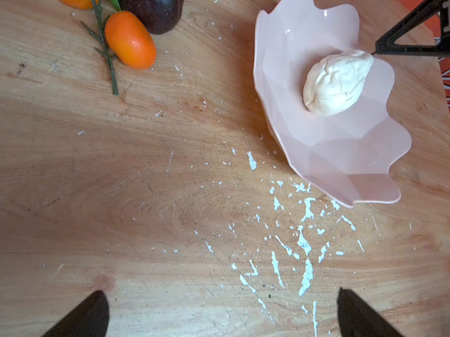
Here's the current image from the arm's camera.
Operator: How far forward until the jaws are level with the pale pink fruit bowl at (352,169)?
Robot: 0.208 m ahead.
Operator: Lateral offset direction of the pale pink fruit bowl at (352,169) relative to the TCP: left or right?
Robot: Going by the photo, right.
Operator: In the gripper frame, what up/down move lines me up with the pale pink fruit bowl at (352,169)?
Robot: The gripper should go 0.051 m down.
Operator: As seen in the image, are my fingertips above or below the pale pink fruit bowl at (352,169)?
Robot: The fingertips appear below the pale pink fruit bowl at (352,169) in the image.
